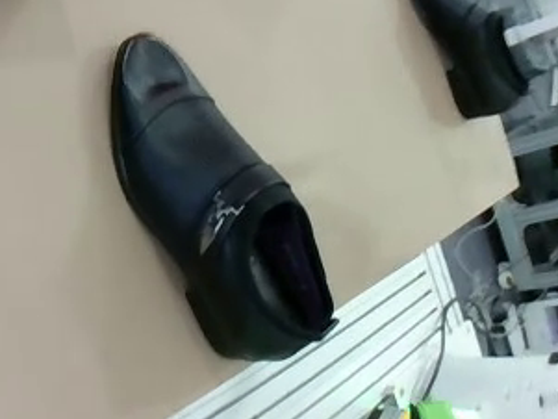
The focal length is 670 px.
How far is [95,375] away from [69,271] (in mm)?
76

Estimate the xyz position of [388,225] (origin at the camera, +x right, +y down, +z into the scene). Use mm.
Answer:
(121, 17, 737)

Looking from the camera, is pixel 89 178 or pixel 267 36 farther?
pixel 267 36

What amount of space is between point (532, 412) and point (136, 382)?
58.7 centimetres

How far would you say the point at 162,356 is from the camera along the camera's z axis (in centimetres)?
49.8

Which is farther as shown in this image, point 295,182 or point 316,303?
point 295,182

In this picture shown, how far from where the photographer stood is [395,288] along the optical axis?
0.95 m

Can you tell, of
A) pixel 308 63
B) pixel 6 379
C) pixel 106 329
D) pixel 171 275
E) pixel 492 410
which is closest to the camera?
pixel 6 379

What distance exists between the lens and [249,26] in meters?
0.64

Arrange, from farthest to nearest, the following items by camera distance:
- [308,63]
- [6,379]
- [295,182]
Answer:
1. [308,63]
2. [295,182]
3. [6,379]

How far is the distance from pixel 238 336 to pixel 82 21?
27.5 centimetres

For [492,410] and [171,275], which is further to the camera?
[492,410]

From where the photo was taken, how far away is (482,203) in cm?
91.2

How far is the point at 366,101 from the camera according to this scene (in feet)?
2.48

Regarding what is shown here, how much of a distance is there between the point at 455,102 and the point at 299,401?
453 mm

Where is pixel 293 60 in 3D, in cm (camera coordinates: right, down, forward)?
(1.7, -15.3, 68.1)

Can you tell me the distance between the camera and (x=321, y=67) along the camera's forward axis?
71.1 cm

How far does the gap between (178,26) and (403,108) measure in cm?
33.4

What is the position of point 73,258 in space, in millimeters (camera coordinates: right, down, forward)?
(-145, 34, 461)

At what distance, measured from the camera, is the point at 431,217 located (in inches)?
31.64

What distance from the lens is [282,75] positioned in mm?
661

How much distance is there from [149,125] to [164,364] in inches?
7.12

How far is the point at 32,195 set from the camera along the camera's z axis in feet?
1.47
